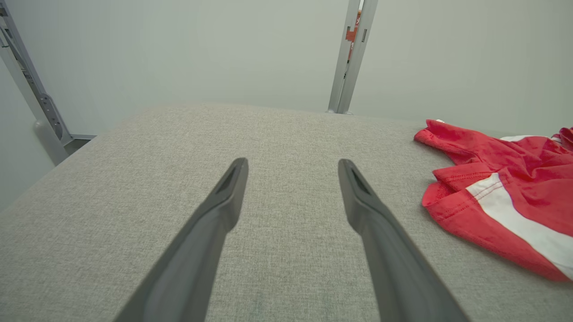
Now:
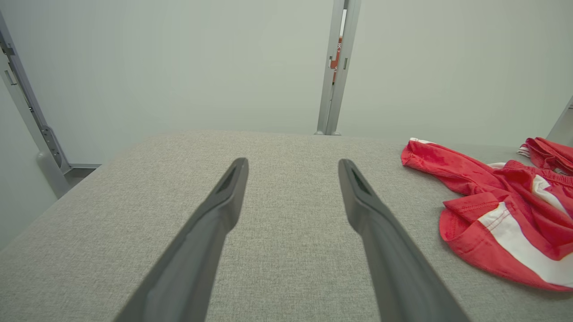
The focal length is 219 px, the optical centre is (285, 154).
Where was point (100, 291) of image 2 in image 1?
[84, 281]
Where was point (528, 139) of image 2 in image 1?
[562, 129]
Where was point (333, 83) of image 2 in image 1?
[348, 60]
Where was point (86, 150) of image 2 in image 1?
[86, 121]
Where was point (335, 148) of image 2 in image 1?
[352, 128]
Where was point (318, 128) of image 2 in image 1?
[329, 107]
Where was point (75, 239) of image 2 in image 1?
[60, 219]
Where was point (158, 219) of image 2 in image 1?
[153, 199]
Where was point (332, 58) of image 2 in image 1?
[350, 28]
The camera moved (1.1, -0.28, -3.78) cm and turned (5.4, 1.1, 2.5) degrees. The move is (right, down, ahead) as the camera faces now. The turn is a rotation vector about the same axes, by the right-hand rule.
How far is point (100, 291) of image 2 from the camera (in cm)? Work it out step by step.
Same point in image 1: (84, 281)
Lens distortion: too large to triangulate
Depth ≈ 18.1 cm
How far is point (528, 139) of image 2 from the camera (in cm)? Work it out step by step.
Same point in image 1: (562, 129)
Lens distortion: too large to triangulate
Depth ≈ 45.5 cm
